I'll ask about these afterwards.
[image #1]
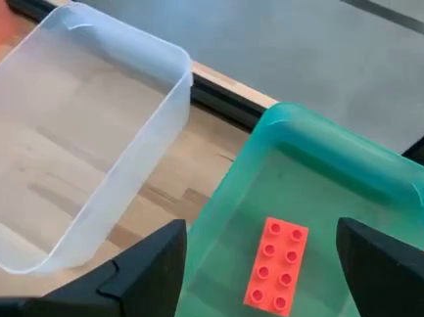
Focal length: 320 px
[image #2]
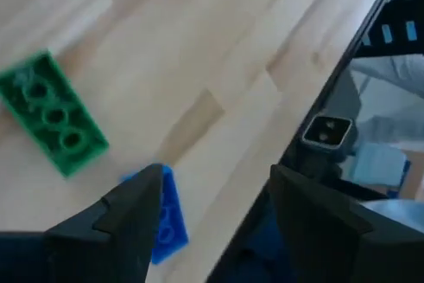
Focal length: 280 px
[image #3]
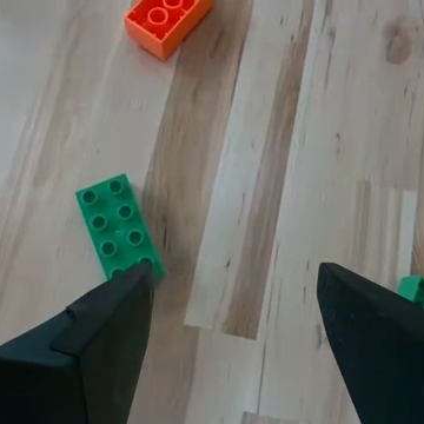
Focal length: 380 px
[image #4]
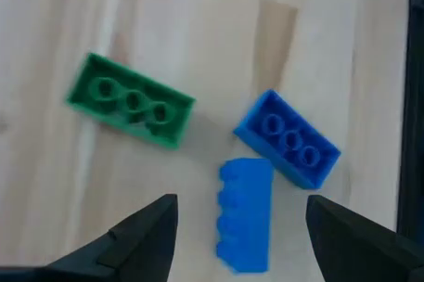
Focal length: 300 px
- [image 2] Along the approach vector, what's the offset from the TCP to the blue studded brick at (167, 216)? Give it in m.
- For the fingertips to be even with the blue studded brick at (167, 216), the arm must advance 0.076 meters.
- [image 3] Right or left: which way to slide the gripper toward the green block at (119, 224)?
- To reach the green block at (119, 224), the hand has to go left.
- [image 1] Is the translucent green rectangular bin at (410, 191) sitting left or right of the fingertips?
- For alignment with the translucent green rectangular bin at (410, 191), the direction of travel is right.
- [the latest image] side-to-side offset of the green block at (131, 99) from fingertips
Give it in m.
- The off-center distance of the green block at (131, 99) from the gripper centerline is 0.060 meters to the left.
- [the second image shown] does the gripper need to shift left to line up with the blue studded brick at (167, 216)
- Yes.
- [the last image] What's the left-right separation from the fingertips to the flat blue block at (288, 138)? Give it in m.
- I need to move sideways to line up with the flat blue block at (288, 138), and the move is 0.034 meters to the right.
